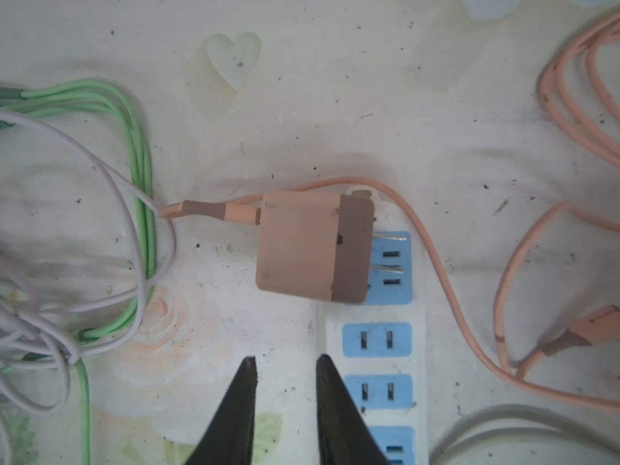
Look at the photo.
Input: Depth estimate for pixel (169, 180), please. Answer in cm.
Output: 15.4
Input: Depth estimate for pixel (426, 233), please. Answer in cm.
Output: 16.3
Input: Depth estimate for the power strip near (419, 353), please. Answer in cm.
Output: 13.6
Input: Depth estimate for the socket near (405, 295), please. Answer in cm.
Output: 13.5
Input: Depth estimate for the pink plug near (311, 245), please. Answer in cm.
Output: 10.6
